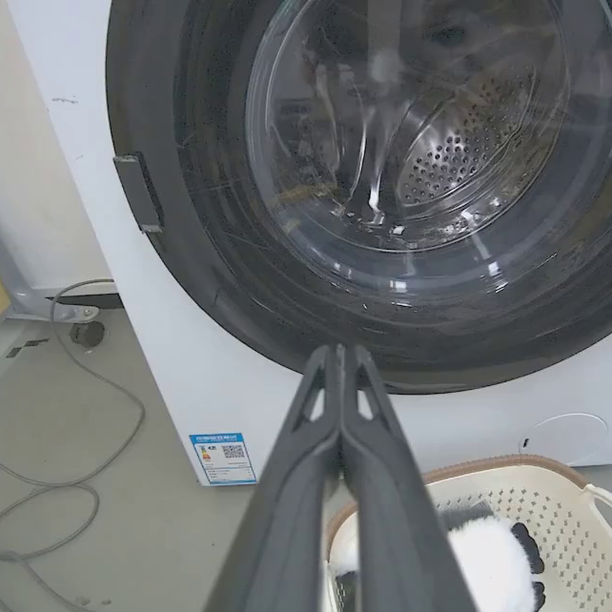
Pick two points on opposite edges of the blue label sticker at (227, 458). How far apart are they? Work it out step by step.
Actual size ~ 6.8 cm
Edge pixels: (199, 460), (249, 457)
Size in the image = sqrt((249 - 199)**2 + (460 - 457)**2) = 50 px
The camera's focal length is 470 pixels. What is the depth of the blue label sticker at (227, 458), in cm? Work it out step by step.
Distance = focal length * actual size / size in the image = 470 * 6.8 / 50 = 63.9 cm
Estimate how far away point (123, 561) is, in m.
0.615
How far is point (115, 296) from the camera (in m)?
1.068
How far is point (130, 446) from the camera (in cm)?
77.2
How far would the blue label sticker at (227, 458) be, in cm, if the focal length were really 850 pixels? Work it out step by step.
Distance = focal length * actual size / size in the image = 850 * 6.8 / 50 = 115.6 cm
